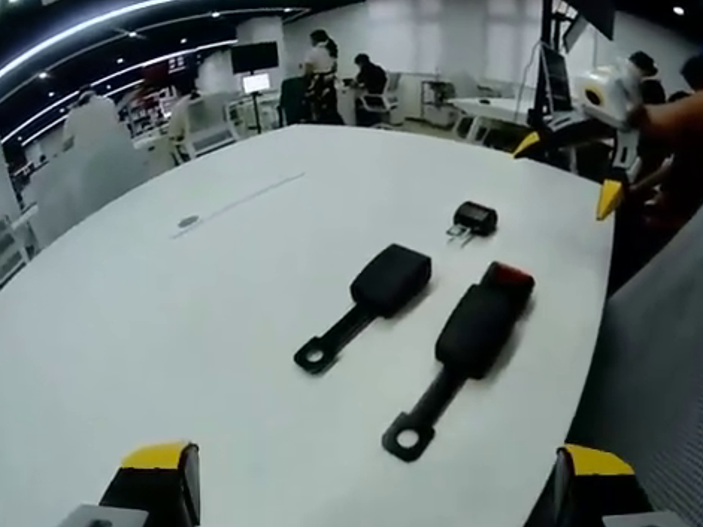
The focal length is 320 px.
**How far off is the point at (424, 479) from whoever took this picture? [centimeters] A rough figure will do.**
16 cm.

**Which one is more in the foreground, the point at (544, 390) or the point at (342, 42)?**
The point at (544, 390).

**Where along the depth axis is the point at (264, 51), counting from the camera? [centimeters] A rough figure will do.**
228 cm.

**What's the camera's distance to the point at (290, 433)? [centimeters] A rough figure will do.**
20 cm.

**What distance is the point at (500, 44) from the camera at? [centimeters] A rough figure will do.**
283 cm.

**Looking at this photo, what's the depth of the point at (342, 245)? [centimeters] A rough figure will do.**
38 cm.

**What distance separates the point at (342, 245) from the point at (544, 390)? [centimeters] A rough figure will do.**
27 cm.

